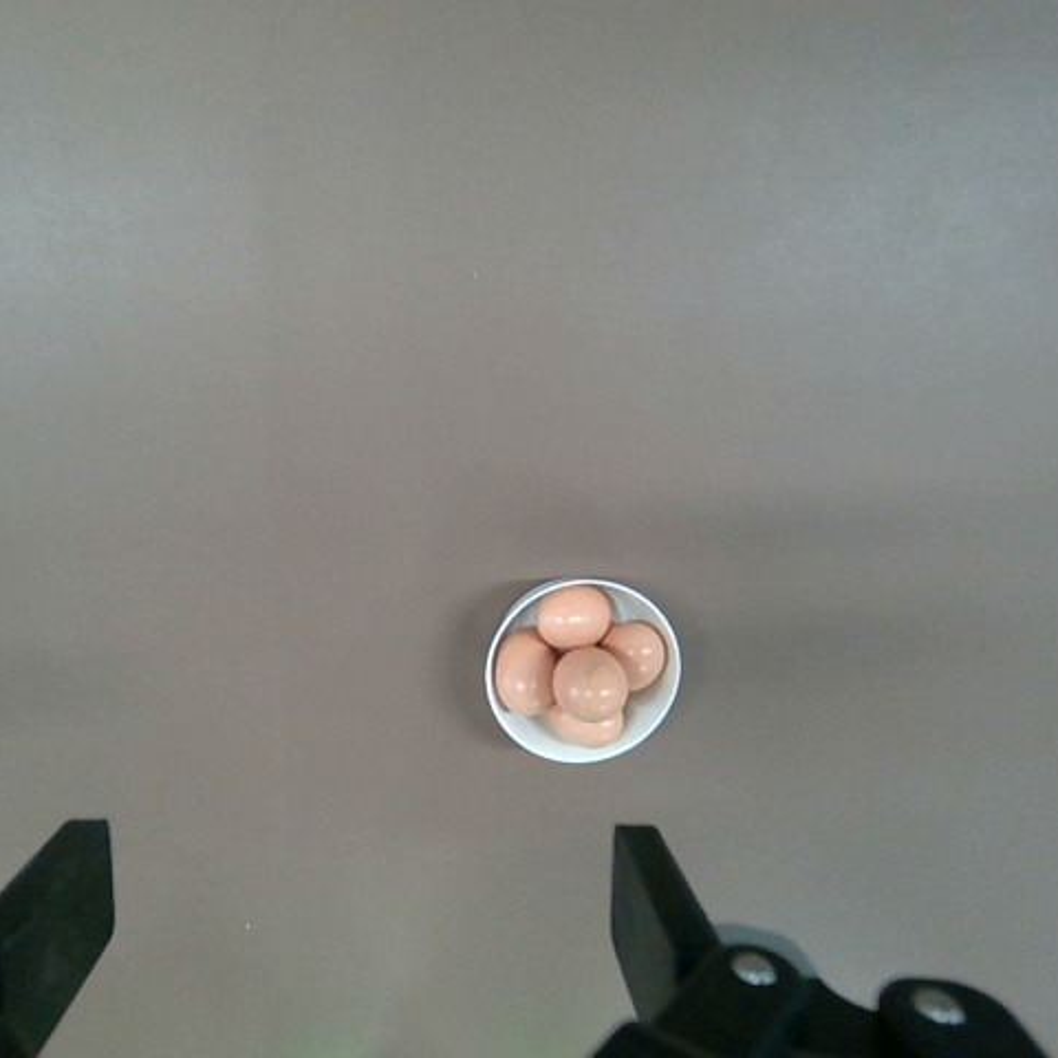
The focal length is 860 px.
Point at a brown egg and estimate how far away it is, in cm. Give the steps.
Position in the image: (633, 640)
Opposite edges: (620, 624), (656, 680)
Apparent size = √((656 - 620)² + (680 - 624)²) = 67 px
True size ≈ 3.9 cm
Distance = focal length × true size / apparent size = 860 × 3.9 / 67 = 50.1 cm
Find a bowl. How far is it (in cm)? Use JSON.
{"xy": [649, 706], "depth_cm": 52.6}
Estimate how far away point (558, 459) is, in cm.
52.9
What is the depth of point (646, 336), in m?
0.514
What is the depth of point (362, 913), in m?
0.596
